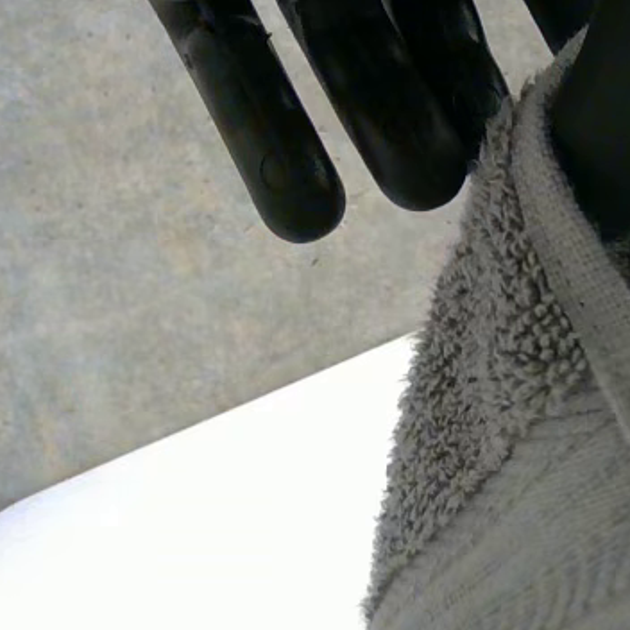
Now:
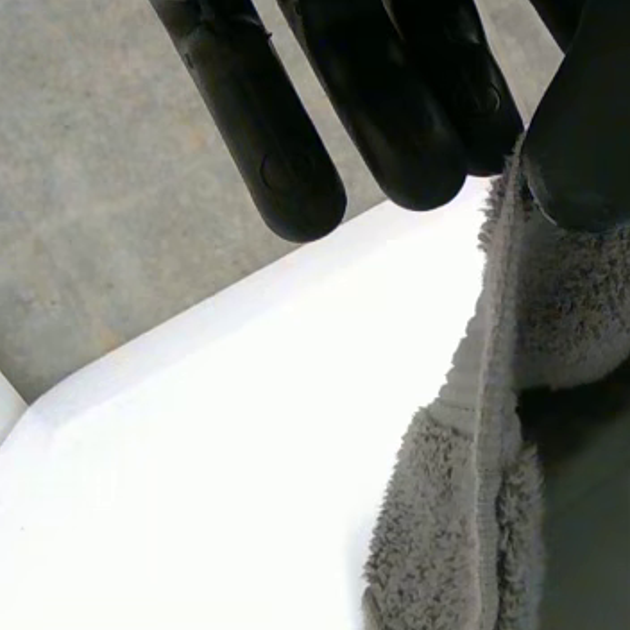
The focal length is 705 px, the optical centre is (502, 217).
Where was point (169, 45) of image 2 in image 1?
[174, 161]
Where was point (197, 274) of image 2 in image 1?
[170, 405]
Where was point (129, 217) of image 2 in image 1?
[104, 338]
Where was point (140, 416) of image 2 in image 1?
[68, 609]
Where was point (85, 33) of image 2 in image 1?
[86, 141]
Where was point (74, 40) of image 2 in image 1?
[73, 147]
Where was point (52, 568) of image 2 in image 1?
out of view
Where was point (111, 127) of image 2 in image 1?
[99, 242]
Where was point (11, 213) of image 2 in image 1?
out of view
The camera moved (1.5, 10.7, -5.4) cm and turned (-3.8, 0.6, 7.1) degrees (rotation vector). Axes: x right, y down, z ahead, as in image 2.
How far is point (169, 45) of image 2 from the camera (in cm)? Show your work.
Match in image 1: (174, 161)
Lens distortion: small
With the camera's turn undone = (174, 161) rotated by (3.8, -0.6, -7.1) degrees = (156, 155)
Shift in y = 155 − 45 = 110 px
Pixels from centre = 155 − 217 = -62 px
Depth = (focal length × move down − pixels from centre × move ahead) ÷ shift = (705 × 10.7 − (-62) × (-5.4)) ÷ 110 = (7543.5 − 334.8) ÷ 110 = 7208.7 ÷ 110 = 65.5 cm
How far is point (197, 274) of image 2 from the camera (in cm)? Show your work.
Match in image 1: (170, 405)
Lens distortion: small
With the camera's turn undone = (170, 405) rotated by (3.8, -0.6, -7.1) degrees = (189, 396)
Shift in y = 396 − 274 = 122 px
Pixels from centre = 396 − 217 = 179 px
Depth = (focal length × move down − pixels from centre × move ahead) ÷ shift = (705 × 10.7 − 179 × (-5.4)) ÷ 122 = (7543.5 − (-966.6)) ÷ 122 = 8510.1 ÷ 122 = 69.8 cm
